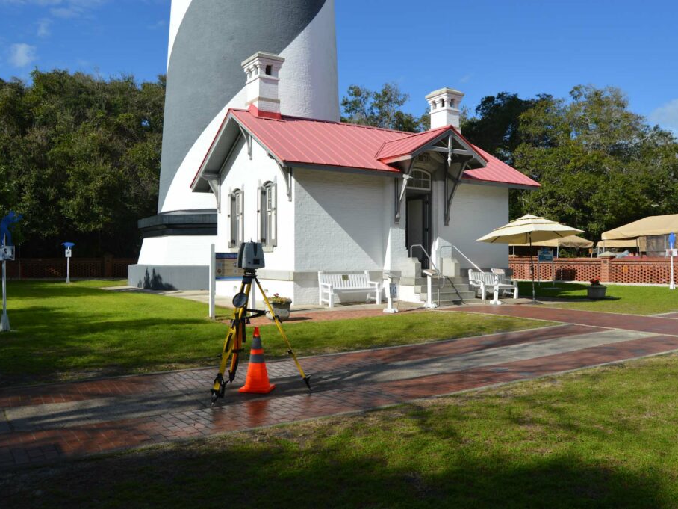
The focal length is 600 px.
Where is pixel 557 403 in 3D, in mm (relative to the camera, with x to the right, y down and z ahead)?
(2251, 1532, 6229)

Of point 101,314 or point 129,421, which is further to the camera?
point 101,314

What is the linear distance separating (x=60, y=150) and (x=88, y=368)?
32.9 m

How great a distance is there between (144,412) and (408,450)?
299 cm

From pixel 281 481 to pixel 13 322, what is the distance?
11233mm

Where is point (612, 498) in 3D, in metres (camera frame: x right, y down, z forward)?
(1.74, 1.55, 3.85)

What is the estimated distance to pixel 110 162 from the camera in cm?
3805

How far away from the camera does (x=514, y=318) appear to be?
44.2ft

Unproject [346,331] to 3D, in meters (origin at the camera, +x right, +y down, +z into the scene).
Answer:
(0.14, 1.50, 11.75)

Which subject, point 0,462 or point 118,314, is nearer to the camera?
point 0,462

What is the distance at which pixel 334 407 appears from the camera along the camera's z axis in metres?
6.34

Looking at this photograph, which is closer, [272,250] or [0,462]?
[0,462]

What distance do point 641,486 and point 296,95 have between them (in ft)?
64.6

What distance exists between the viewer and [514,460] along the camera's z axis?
4.57m

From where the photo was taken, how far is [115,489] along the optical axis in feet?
13.6

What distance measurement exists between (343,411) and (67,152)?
120 ft

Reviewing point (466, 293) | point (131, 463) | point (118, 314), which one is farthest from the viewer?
point (466, 293)

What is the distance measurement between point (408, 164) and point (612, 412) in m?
12.3

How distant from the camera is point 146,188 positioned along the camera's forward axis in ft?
130

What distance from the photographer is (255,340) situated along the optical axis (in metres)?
6.99

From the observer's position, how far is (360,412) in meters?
6.09

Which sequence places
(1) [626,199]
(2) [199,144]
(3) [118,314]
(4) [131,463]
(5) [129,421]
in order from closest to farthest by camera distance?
1. (4) [131,463]
2. (5) [129,421]
3. (3) [118,314]
4. (2) [199,144]
5. (1) [626,199]

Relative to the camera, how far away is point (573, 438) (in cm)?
504
